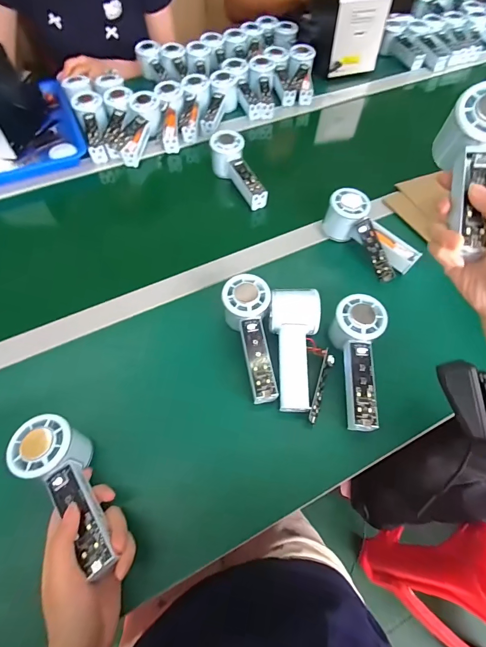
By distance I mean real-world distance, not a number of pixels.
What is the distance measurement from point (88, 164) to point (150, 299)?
36.1 cm

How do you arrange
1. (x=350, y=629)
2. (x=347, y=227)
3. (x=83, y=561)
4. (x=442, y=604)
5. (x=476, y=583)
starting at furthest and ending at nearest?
(x=442, y=604)
(x=476, y=583)
(x=347, y=227)
(x=350, y=629)
(x=83, y=561)

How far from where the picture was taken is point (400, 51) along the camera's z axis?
0.820m

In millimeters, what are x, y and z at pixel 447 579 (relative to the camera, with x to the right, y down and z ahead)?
(399, 502, 654)

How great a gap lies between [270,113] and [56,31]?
1.847 feet

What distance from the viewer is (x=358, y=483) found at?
2.975ft

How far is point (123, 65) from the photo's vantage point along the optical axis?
0.785 meters

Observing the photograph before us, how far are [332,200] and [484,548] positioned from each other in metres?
0.630

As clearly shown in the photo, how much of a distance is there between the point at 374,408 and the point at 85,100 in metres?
0.731

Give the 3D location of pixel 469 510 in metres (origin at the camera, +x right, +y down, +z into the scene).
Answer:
(0.399, 0.328, 0.588)

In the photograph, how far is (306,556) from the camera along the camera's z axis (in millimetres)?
461

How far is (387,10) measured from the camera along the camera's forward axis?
27.44 inches

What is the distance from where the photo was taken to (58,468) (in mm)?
308

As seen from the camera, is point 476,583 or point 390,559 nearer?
point 476,583

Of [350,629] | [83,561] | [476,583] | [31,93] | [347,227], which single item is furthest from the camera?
[31,93]

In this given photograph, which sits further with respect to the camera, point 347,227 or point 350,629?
point 347,227

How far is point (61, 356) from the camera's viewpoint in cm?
43.1

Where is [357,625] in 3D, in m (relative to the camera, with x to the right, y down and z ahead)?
(0.132, 0.349, 0.386)

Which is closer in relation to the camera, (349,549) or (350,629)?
(350,629)

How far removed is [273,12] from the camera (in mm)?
908

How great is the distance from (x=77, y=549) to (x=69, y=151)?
639 mm

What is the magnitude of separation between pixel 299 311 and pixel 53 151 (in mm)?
550

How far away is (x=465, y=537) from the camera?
0.617 m
